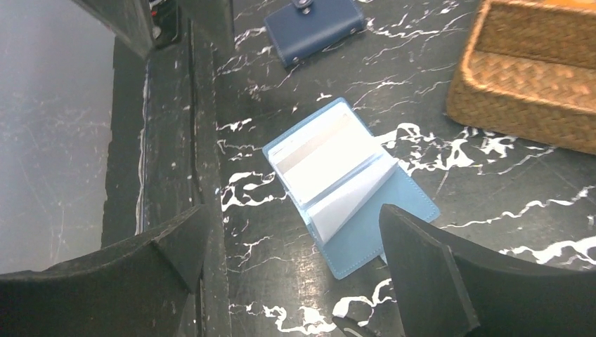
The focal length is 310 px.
<question>Is the card holder at <311, 24> supposed to come closer to the camera or go farther from the camera to get to the basket at <502, 91>?</question>
<answer>closer</answer>
<question>Toward the basket at <502, 91>: must the card holder at <311, 24> shift left or right in the frame?</question>
<answer>right</answer>
<question>Should the card holder at <311, 24> go down or up in the frame in order to reach the basket at <502, 91>?</question>
<answer>down</answer>
